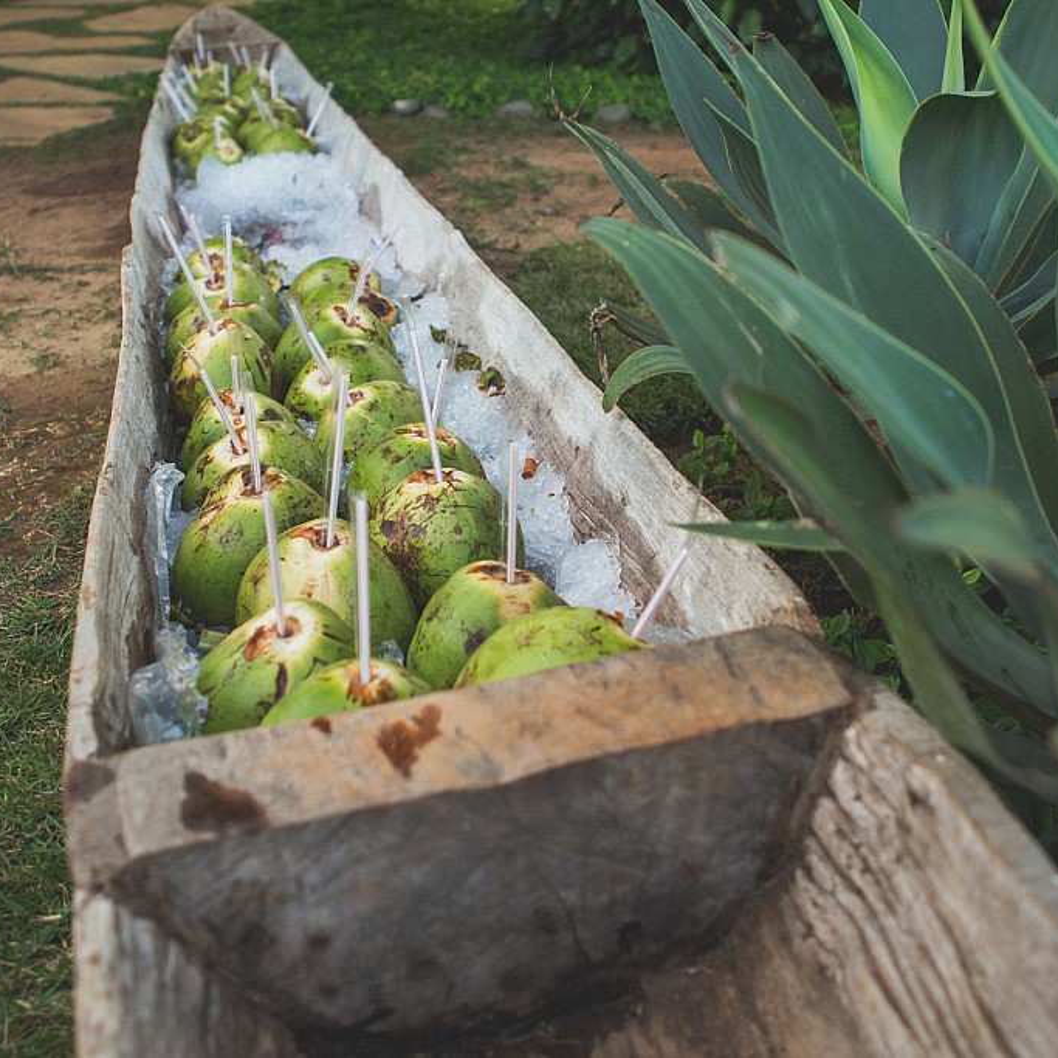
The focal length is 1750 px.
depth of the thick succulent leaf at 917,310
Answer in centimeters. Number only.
138

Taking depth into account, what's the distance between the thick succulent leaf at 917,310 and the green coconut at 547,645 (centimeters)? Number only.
40

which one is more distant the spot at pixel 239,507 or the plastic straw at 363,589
spot at pixel 239,507

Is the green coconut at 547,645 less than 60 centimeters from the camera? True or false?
False

